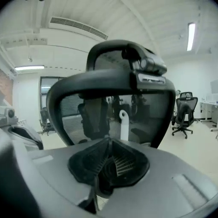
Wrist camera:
Taking depth into account, pixel (145,79) and pixel (55,118) are 22.1 cm apart.
The distance from the camera to pixel (81,56) comes out to 198.5 cm.
Pixel (55,118) lies at roughly 13.2 cm from the camera.
Pixel (145,79) lies at roughly 11.0 cm from the camera.
The straight-line distance between pixel (81,56) and pixel (103,87) is 293.5 cm.
Between pixel (103,87) and pixel (115,53), the one lying at greater depth is pixel (115,53).
Pixel (161,78) has a depth from the camera of 11.8 cm.
